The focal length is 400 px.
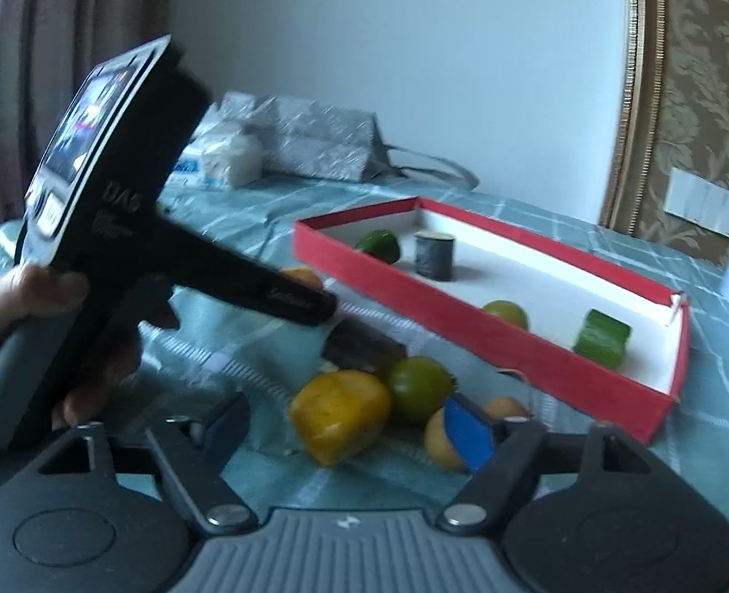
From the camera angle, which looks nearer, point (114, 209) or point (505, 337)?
point (114, 209)

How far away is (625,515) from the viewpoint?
4.9 centimetres

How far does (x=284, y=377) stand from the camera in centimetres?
21.5

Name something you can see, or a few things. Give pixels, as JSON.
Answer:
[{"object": "drawn curtain", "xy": [36, 37]}]

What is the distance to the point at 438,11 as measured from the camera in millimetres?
688

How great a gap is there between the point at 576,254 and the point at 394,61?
0.65m

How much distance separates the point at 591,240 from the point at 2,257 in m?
0.76

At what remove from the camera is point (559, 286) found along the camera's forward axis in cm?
35.4

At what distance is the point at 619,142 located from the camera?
0.60 m

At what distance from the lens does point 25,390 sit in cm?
12.3

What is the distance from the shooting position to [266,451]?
169 millimetres

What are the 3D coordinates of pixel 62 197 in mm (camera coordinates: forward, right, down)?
(109, -105, -35)

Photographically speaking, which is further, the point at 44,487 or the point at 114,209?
the point at 114,209

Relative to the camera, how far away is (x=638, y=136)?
0.58 meters

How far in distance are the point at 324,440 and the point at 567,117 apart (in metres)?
0.78

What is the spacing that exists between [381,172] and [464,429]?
2.108ft

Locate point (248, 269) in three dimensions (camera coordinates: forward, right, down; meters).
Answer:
(0.161, -0.047, -0.011)

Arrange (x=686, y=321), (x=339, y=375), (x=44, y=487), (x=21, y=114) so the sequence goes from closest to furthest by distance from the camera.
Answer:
(x=44, y=487)
(x=339, y=375)
(x=686, y=321)
(x=21, y=114)
